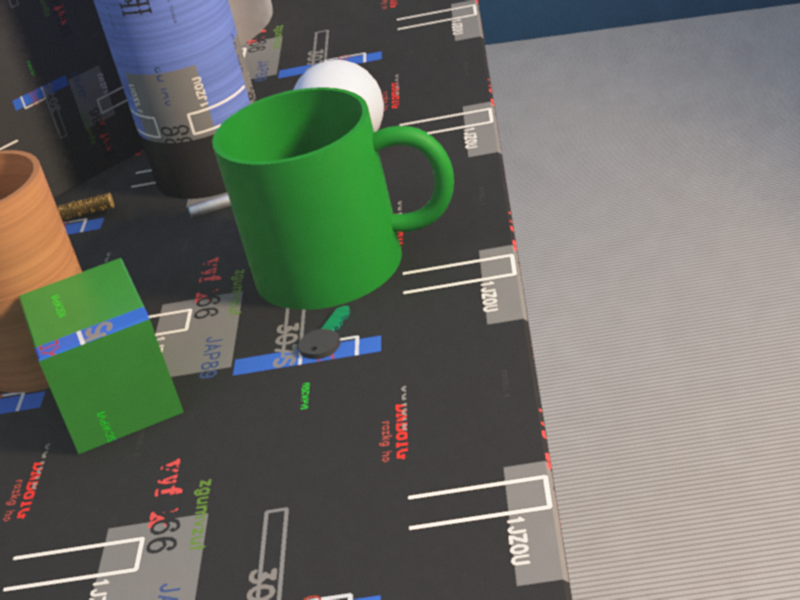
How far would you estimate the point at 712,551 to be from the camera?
68.39 inches

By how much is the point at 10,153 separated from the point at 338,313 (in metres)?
0.186

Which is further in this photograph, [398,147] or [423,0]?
[423,0]

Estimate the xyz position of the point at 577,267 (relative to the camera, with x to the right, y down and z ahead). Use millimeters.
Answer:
(308, -56, 2334)

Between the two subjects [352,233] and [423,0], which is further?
[423,0]

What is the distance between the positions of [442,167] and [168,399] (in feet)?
0.600

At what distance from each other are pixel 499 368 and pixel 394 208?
0.174 m

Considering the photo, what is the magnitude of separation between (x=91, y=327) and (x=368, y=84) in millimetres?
272

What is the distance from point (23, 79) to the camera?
2.738 ft

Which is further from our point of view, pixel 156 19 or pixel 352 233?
pixel 156 19

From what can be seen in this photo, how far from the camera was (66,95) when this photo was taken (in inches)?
33.76

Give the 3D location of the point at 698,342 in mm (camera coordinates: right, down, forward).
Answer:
(465, 66, 2098)

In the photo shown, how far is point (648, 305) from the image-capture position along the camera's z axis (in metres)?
2.203

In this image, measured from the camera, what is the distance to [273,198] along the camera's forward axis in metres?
0.671

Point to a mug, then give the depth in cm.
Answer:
[320,197], 67.1 cm

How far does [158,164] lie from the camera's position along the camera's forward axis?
83.3cm

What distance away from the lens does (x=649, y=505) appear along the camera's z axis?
182.7 cm

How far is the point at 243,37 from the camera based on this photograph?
102.8 cm
